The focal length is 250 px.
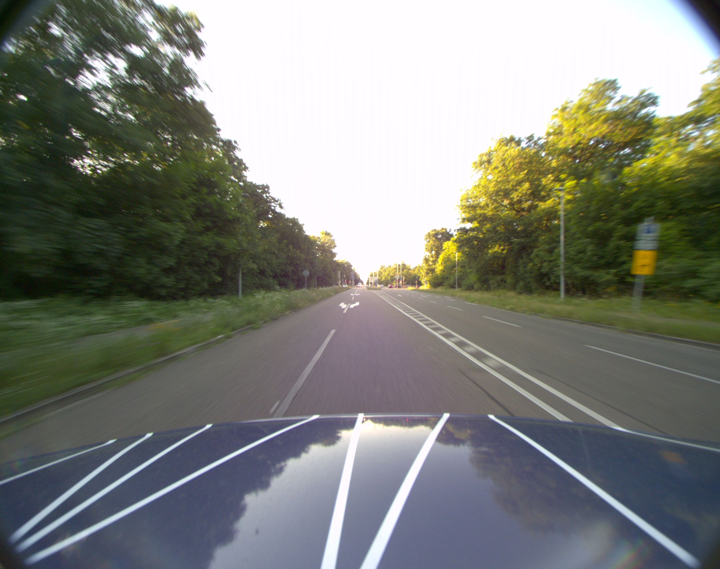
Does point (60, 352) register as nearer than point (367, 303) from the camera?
Yes

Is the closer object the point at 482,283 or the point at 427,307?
the point at 427,307

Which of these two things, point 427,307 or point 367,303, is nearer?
point 427,307

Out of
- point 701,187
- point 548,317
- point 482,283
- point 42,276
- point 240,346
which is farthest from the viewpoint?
point 482,283

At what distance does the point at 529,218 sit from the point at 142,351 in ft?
94.3

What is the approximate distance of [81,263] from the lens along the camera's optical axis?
8.68 meters

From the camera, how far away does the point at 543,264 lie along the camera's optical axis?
2382cm

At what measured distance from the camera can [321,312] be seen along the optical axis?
1516cm

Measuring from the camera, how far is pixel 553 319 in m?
12.4

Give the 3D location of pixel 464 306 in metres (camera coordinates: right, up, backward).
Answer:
(7.91, -1.44, -19.39)

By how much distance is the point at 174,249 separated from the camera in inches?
512

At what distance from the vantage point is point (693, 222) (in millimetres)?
15294

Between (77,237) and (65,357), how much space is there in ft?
19.0

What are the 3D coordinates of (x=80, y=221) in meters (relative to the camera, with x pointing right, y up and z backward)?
(-11.14, 2.59, -10.03)

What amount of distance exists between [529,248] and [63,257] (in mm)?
36086

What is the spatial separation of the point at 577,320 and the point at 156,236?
18681 mm

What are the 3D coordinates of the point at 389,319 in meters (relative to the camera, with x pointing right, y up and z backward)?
(1.27, -1.43, -11.43)

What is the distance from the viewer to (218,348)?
706 centimetres

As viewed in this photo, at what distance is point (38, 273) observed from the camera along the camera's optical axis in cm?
763

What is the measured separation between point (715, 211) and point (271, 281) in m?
34.7

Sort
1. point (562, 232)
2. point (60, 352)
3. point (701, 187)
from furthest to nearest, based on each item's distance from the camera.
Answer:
point (562, 232), point (701, 187), point (60, 352)

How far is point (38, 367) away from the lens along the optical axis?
4105 mm

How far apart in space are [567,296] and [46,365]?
93.5 ft
